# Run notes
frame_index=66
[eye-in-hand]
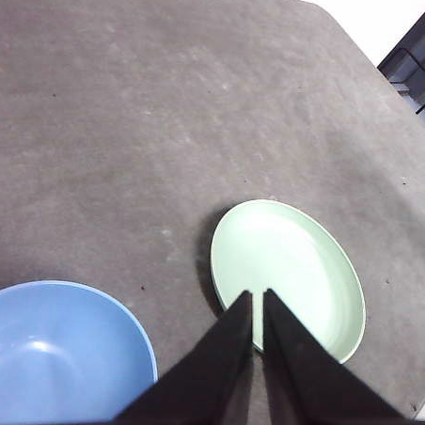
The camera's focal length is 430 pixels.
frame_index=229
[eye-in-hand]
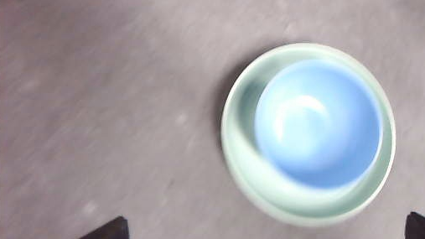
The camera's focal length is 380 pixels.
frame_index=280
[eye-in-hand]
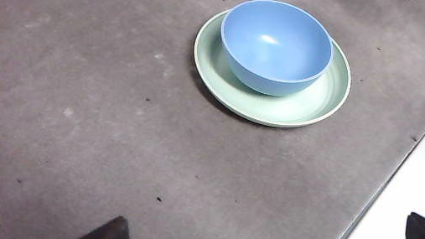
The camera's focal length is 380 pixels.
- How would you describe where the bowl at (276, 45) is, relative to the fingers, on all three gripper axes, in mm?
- 10 mm to the right; 3 mm up; 421 mm forward
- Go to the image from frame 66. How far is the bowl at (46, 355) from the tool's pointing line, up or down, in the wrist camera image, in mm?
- 151 mm down
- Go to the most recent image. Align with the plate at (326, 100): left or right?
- right
